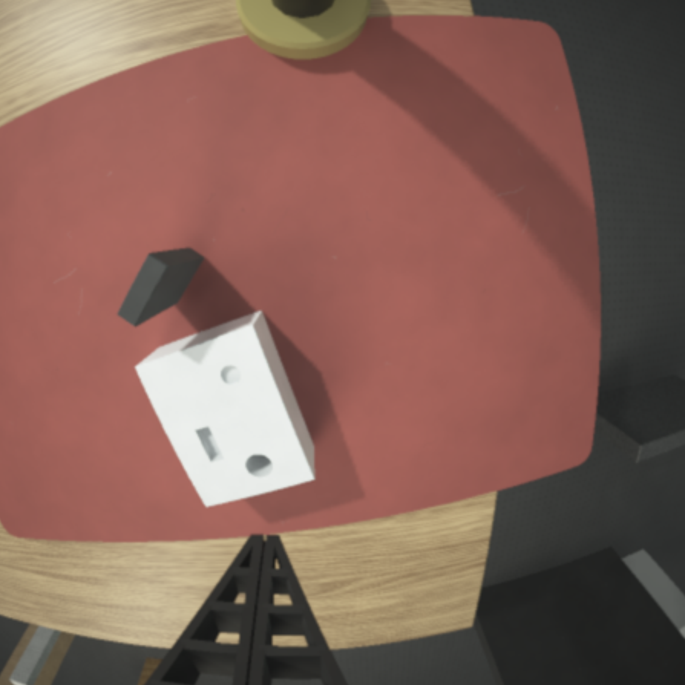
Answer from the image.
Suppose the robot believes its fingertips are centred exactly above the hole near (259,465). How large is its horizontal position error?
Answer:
0.054 m
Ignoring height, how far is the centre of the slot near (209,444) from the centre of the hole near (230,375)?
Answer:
0.051 m
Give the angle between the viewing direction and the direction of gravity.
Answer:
16 degrees
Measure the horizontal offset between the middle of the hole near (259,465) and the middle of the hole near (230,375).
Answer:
0.064 m
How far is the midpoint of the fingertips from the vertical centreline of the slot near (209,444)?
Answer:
0.061 m
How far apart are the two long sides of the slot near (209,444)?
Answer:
0.010 m
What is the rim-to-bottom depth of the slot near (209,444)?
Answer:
0.008 m
